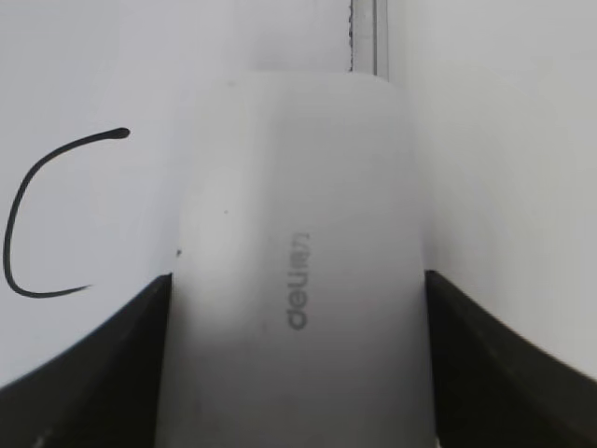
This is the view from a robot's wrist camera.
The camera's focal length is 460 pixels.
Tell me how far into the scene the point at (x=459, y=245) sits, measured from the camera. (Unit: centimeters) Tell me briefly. The z-distance from the camera to the point at (x=459, y=245) is 20.5 centimeters.
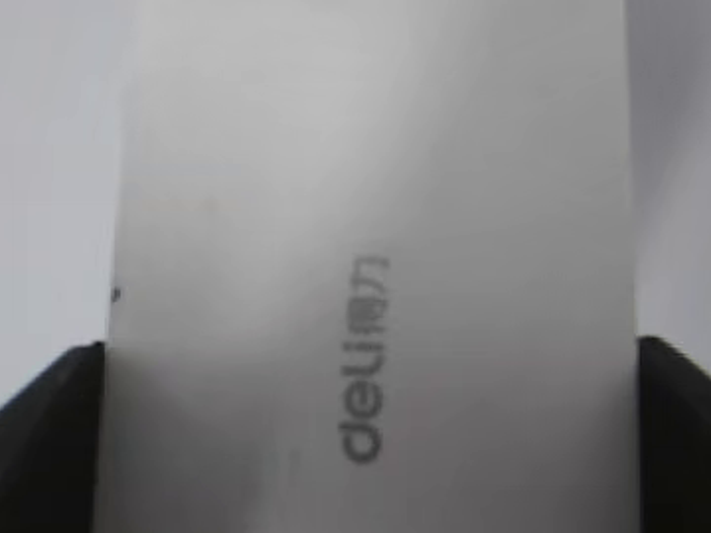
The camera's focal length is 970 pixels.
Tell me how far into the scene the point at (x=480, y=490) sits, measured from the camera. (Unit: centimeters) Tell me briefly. The z-distance from the camera to the point at (x=480, y=490) is 10.4 centimeters.
